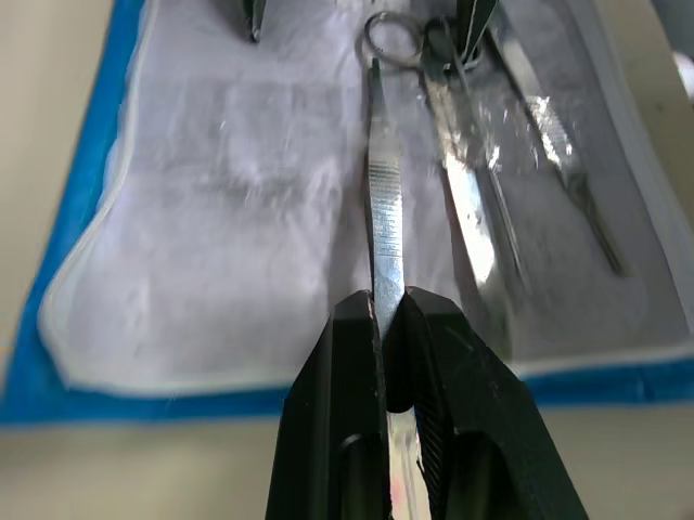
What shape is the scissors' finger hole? A rounded ring
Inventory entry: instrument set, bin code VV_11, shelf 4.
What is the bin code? The bin code is VV_11.
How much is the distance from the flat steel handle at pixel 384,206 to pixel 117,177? ~7.7 centimetres.
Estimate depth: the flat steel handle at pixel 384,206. ~11.6 centimetres.
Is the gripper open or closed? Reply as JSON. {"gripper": "closed"}
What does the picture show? A black gripper holds a ridged metal instrument above a whitish, blue-edged surface where other metal instruments lie.
